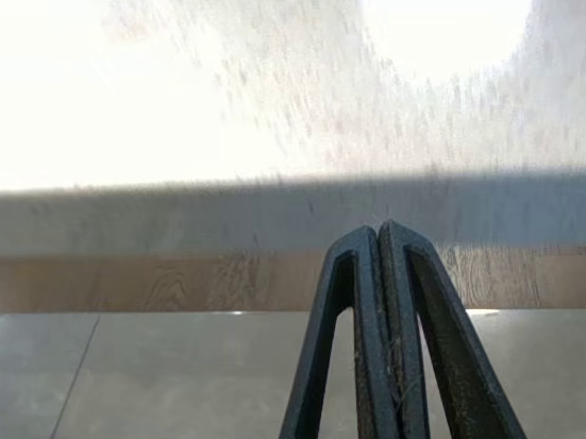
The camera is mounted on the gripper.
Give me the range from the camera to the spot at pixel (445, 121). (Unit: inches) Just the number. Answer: 10.9
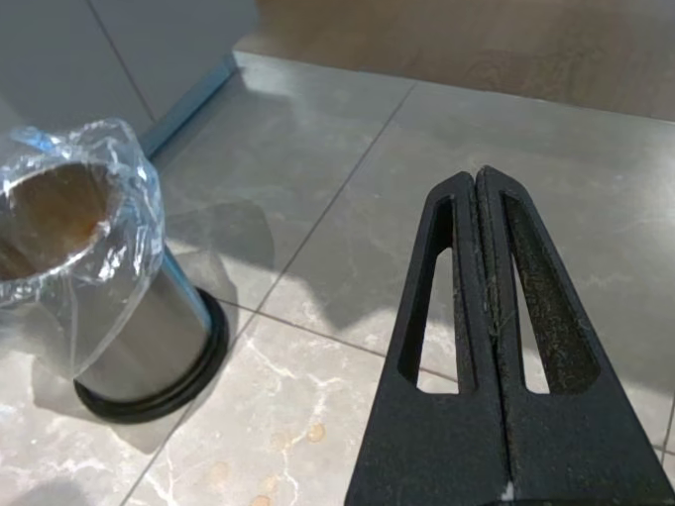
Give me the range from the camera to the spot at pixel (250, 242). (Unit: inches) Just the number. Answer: 42.5
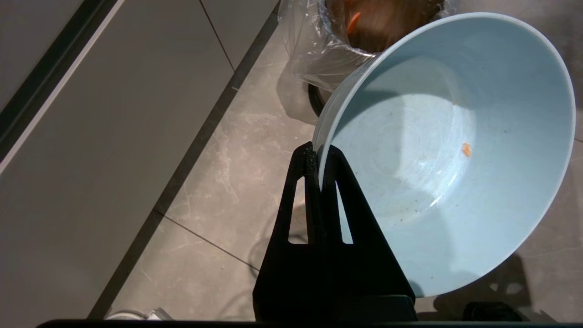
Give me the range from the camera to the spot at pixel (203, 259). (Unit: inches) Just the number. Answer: 26.5
